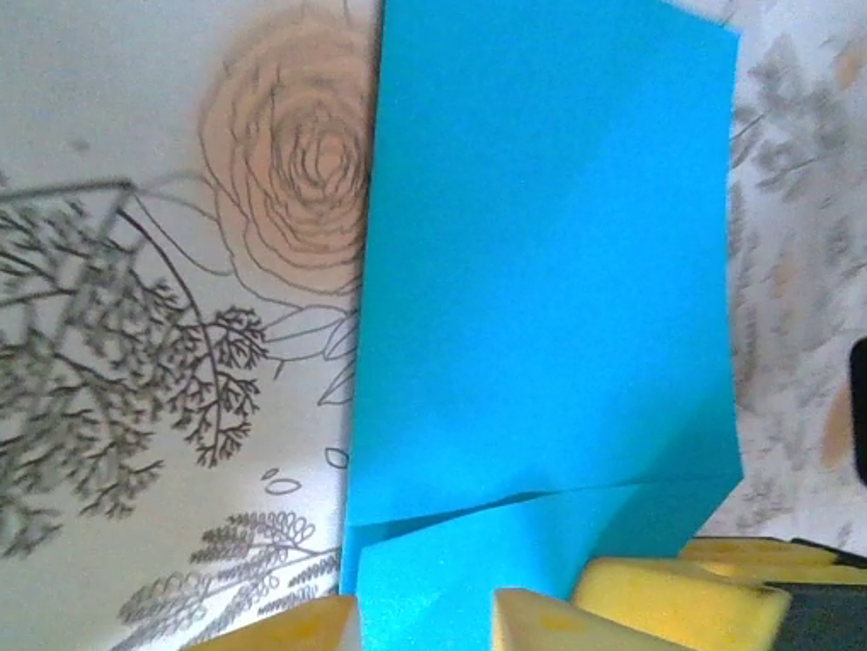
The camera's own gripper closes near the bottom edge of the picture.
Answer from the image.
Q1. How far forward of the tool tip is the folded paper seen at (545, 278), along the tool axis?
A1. Roughly 5.5 cm

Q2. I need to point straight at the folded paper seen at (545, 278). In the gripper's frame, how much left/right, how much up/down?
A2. 2.3 cm to the right, 3.4 cm up

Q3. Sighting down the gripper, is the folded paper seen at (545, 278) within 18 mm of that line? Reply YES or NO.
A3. NO

